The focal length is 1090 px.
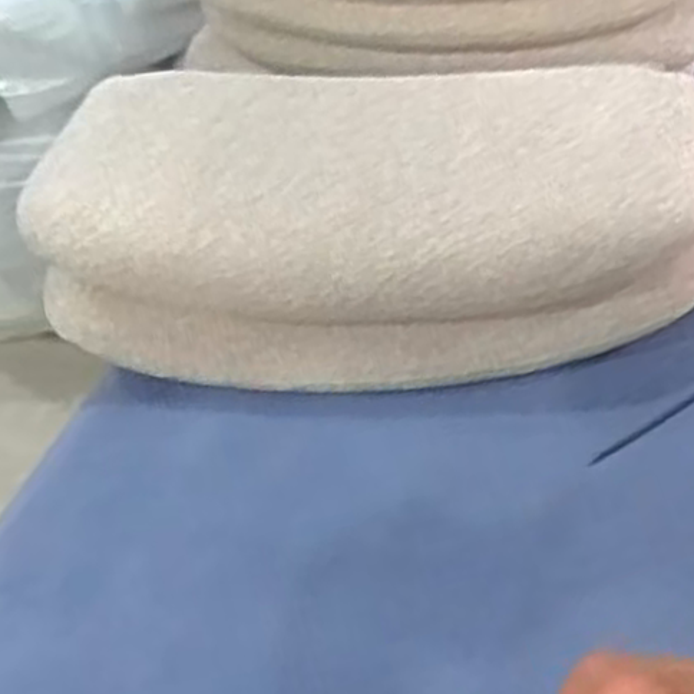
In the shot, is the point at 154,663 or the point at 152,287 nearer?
the point at 154,663

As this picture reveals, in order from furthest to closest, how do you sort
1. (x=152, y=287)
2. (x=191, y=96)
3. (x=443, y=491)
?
(x=191, y=96)
(x=152, y=287)
(x=443, y=491)

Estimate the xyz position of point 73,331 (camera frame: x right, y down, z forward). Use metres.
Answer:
(-0.183, -0.011, 0.762)

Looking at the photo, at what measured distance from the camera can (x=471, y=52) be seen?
0.819 metres

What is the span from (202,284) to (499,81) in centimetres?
25.2

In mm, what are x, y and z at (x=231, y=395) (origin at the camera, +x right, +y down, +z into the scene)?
(-74, 31, 724)

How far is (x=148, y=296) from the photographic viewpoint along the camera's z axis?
0.707 meters

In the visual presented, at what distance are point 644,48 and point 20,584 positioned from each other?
1.816 ft

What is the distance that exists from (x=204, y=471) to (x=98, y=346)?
0.135m

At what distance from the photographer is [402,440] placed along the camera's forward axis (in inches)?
26.48

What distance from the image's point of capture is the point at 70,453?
72.5cm

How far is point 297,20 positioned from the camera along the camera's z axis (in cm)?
87.9

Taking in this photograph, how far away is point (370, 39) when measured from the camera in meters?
0.853

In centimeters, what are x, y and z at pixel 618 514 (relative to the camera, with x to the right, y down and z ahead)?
(15.3, 9.4, 60.8)

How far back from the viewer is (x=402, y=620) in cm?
57.4

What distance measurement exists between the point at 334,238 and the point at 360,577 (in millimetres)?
202

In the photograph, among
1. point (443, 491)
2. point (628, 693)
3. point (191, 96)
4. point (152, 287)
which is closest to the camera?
point (628, 693)

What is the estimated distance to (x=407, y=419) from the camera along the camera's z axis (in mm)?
689

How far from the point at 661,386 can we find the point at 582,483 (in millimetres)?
95

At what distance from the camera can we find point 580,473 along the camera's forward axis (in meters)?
0.636

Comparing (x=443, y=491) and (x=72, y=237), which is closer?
(x=443, y=491)

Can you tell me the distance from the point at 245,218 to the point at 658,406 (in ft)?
0.920

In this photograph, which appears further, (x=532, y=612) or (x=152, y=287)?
(x=152, y=287)
